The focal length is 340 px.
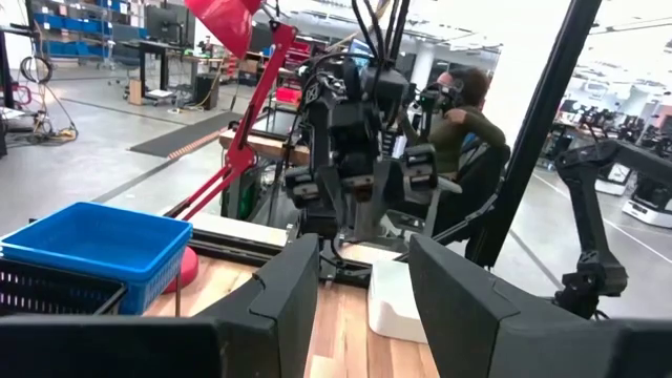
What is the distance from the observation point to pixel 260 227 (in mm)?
886

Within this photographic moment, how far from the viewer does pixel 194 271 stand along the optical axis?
662 mm

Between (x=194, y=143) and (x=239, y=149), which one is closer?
(x=239, y=149)

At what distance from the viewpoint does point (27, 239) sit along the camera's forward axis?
1.141 feet

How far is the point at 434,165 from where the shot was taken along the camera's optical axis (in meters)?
0.41

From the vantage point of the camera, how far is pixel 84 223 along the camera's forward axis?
420mm

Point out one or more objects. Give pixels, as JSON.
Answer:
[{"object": "person", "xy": [461, 116]}]

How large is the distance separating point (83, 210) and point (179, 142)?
152.34 inches

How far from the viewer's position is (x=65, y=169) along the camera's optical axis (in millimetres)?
2812

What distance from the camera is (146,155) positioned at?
3384 mm

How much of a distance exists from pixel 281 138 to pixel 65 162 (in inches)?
92.44

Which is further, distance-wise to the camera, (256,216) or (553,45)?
(256,216)

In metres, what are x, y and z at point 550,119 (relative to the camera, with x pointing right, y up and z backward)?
(0.375, 0.128, -0.594)

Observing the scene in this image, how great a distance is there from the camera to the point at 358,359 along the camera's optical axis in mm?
558

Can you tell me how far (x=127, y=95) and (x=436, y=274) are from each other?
6.31m

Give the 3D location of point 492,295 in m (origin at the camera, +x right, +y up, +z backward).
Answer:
(0.030, -0.020, -0.066)

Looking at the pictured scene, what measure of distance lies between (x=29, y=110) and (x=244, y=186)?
3.12m

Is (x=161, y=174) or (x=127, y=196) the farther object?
(x=161, y=174)
